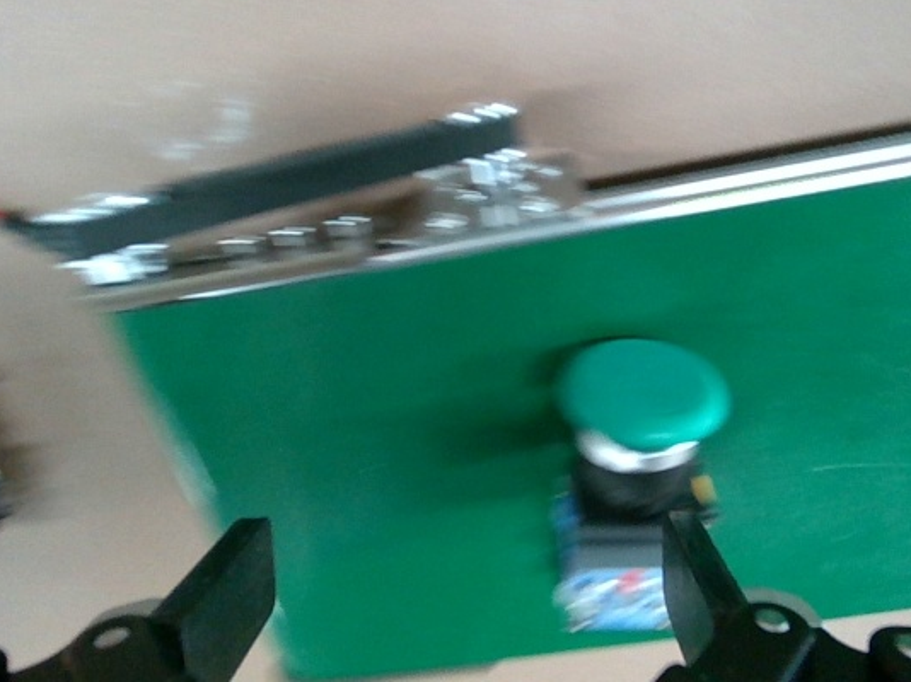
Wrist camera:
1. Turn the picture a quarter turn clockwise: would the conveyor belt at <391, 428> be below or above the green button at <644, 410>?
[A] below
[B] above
[B]
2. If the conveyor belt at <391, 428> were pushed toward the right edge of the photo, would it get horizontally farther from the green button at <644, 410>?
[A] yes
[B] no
[B]
